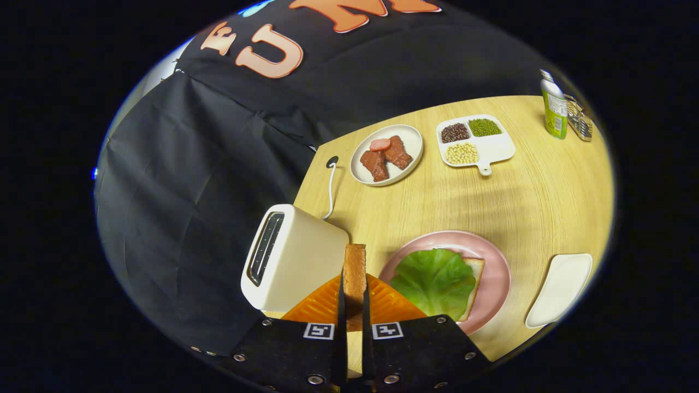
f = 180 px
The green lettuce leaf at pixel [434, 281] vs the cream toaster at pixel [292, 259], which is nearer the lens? green lettuce leaf
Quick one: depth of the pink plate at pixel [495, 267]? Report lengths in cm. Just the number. 18.1
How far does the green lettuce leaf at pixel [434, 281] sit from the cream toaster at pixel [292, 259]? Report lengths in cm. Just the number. 21.9
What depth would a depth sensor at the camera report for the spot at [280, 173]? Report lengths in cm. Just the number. 96.3
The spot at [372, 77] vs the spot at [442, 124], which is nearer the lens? spot at [442, 124]
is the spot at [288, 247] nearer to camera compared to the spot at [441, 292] no
